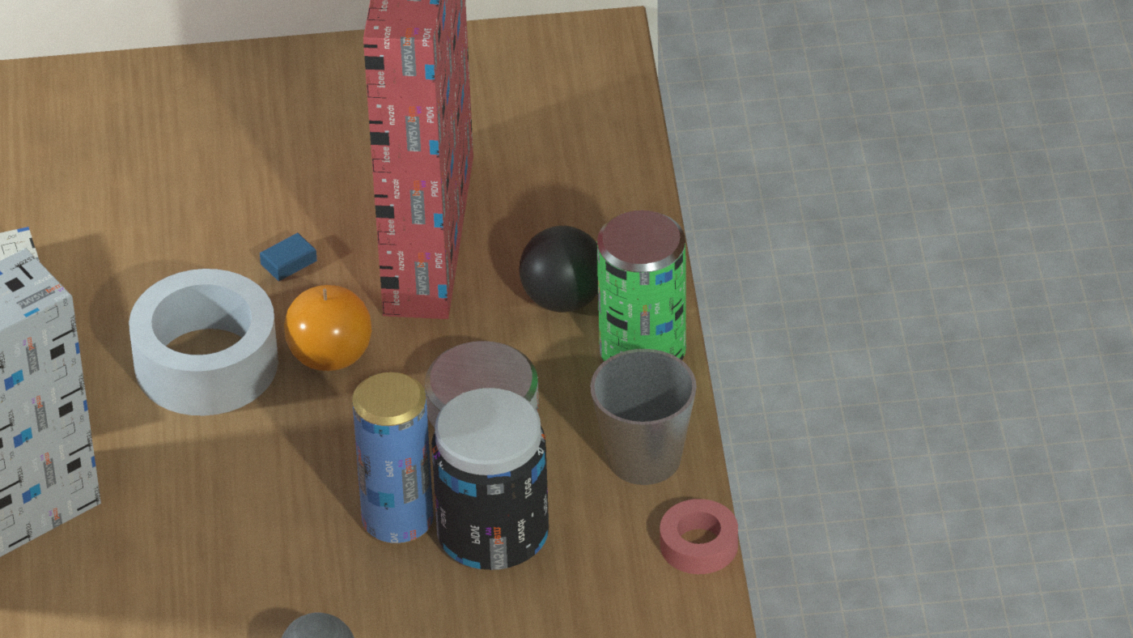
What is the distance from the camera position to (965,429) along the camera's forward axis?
4.29m

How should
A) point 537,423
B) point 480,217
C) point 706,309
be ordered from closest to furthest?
1. point 537,423
2. point 480,217
3. point 706,309

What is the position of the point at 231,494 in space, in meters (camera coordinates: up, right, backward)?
(-0.130, -0.249, -3.357)

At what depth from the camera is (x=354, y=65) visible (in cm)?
369.4

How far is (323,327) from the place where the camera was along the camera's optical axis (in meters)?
3.40

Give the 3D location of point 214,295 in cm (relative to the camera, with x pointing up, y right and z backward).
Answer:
(1.8, -26.9, -345.5)

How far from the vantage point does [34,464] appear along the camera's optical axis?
3.28 meters

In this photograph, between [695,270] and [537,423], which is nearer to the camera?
[537,423]

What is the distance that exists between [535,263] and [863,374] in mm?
960

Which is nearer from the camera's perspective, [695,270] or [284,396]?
[284,396]

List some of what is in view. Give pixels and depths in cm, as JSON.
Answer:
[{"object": "can", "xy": [642, 284], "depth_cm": 335.6}]

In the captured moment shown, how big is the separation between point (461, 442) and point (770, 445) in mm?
1091

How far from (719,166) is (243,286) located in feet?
3.92

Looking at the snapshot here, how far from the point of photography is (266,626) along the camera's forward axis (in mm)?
3264

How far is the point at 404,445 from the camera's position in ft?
10.64

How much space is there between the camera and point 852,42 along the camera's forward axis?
4691 millimetres

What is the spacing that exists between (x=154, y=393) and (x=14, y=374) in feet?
0.73

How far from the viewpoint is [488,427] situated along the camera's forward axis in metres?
3.24
